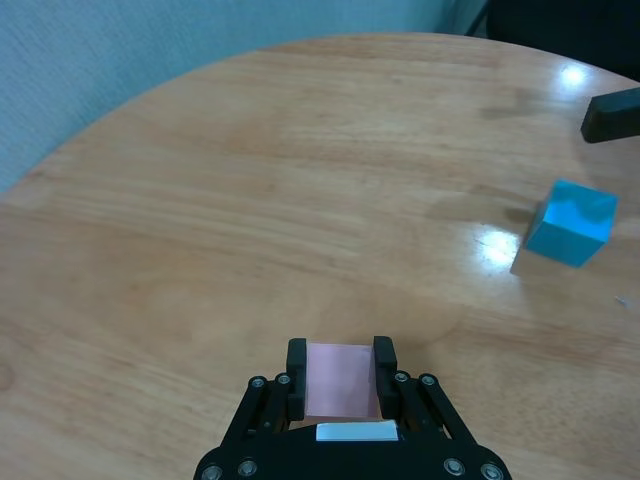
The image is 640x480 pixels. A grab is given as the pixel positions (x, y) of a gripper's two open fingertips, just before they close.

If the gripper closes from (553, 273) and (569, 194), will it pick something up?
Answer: Yes

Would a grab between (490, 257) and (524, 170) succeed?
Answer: No

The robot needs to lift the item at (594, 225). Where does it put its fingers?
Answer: [[513, 214], [614, 249]]

